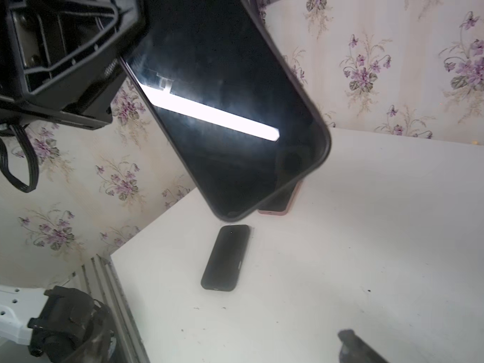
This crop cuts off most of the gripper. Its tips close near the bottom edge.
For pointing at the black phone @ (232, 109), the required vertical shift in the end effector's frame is up.
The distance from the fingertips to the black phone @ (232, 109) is 109 mm.
